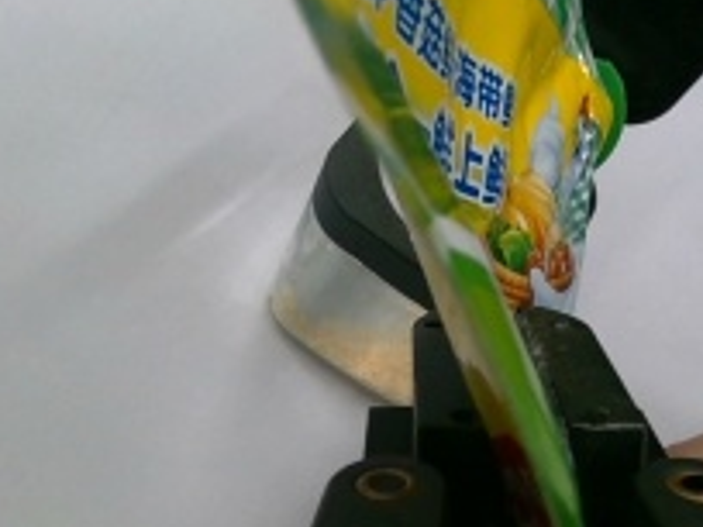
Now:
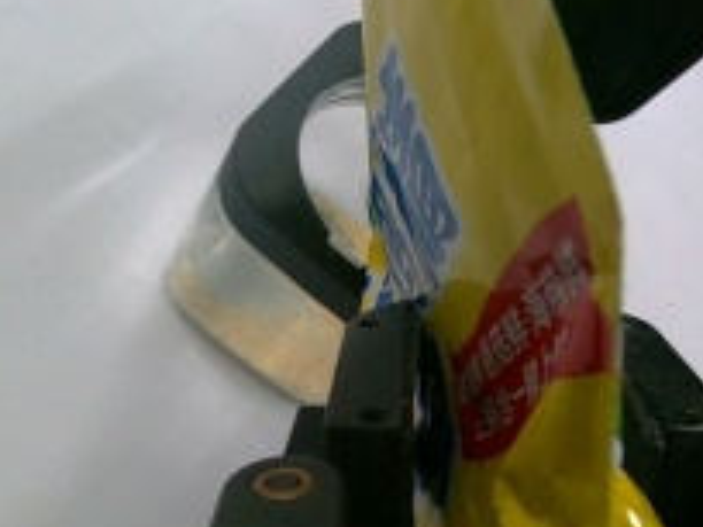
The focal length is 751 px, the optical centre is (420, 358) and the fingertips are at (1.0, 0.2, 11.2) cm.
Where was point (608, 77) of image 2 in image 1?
[643, 81]
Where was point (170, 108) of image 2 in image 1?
[261, 162]
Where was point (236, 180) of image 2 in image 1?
[329, 195]
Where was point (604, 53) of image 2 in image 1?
[637, 57]
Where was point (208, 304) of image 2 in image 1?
[306, 321]
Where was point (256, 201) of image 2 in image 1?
[348, 211]
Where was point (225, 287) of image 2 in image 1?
[321, 304]
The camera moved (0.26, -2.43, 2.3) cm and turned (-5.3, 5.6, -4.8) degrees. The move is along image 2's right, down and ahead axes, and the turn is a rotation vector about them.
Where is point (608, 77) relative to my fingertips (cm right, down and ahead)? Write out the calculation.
In image 1: (643, 81)
Lens distortion: small
With the camera's turn undone = (643, 81) rotated by (5.3, -5.6, 4.8) degrees = (597, 25)
Shift in y = 25 - 77 = -52 px
Pixels from centre = 25 - 358 = -333 px
Depth = (focal length · move down - pixels from centre · move ahead) / shift = (751 · (-2.43) - (-333) · 2.3) / (-52) = (-1824.93 - (-765.9)) / (-52) = -1059.03 / (-52) = 20.4 cm
Right of the camera = (x - centre x) · depth / focal length = (608 - 420) · 20.4 / 751 = 5.1 cm
Down from the camera = (y - centre y) · depth / focal length = (77 - 358) · 20.4 / 751 = -7.6 cm
Offset = (right, down, depth) - fingertips = (5.1, -7.6, 20.4) - (1.0, 0.2, 11.2) = (4.1, -7.8, 9.2) cm
Between the fingers? no
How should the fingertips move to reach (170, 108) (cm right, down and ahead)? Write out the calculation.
In image 1: (261, 162)
Lens distortion: small
With the camera's turn undone = (261, 162) rotated by (5.3, -5.6, 4.8) degrees = (197, 63)
Shift in y = 63 - 108 = -45 px
Pixels from centre = 63 - 358 = -295 px
Depth = (focal length · move down - pixels from centre · move ahead) / shift = (751 · (-2.43) - (-295) · 2.3) / (-45) = (-1824.93 - (-678.5)) / (-45) = -1146.43 / (-45) = 25.5 cm
Right of the camera = (x - centre x) · depth / focal length = (170 - 420) · 25.5 / 751 = -8.5 cm
Down from the camera = (y - centre y) · depth / focal length = (108 - 358) · 25.5 / 751 = -8.5 cm
Offset = (right, down, depth) - fingertips = (-8.5, -8.5, 25.5) - (1.0, 0.2, 11.2) = (-9.5, -8.7, 14.3) cm
Between the fingers? no
